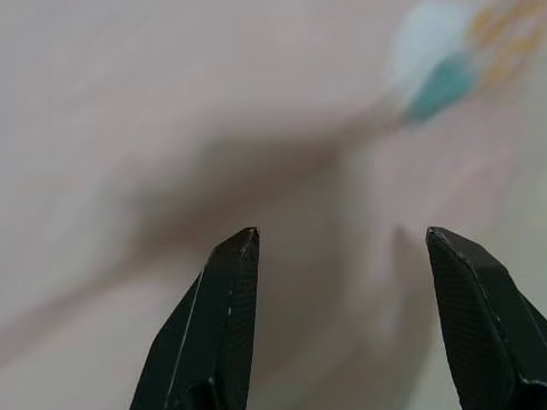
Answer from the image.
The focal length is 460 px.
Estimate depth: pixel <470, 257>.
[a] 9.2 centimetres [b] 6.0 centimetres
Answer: a
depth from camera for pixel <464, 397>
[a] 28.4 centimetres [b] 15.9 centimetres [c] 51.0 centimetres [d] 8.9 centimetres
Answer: d
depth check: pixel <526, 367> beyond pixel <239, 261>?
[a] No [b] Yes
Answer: a
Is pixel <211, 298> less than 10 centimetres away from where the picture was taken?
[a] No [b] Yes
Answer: b
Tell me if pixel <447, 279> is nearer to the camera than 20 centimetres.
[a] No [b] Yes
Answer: b
